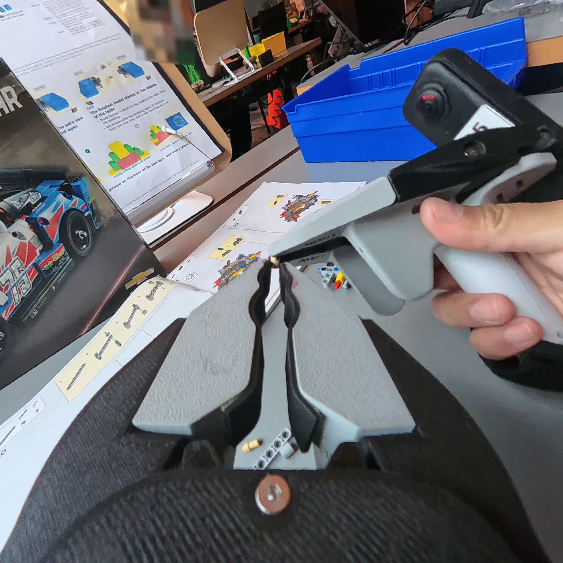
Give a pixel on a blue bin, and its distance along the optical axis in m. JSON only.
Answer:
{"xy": [361, 121], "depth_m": 0.436}

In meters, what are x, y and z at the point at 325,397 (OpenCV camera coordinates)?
(0.010, 0.029, 0.070)

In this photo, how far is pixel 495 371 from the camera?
15.7 centimetres

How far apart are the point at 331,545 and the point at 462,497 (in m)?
0.03

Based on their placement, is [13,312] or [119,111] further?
[119,111]

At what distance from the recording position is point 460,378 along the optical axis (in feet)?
0.64

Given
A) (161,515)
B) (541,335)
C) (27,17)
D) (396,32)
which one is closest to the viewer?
(161,515)

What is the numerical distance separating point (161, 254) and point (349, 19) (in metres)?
0.79

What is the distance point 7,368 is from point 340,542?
1.503 feet

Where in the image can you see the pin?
(273, 261)

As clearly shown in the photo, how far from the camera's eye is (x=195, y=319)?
0.09 meters

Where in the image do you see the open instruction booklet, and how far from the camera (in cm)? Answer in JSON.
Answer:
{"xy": [267, 215], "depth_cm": 44.9}

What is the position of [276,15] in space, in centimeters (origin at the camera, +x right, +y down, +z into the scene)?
(-6.8, -318.2, 363.2)

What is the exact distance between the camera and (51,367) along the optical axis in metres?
0.35

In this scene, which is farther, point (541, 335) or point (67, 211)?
point (67, 211)

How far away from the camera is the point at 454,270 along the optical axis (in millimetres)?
160

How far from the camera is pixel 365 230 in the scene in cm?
14.1

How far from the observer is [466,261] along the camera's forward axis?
0.15m

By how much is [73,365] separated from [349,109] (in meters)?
0.49

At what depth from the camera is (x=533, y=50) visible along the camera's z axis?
43.9 cm
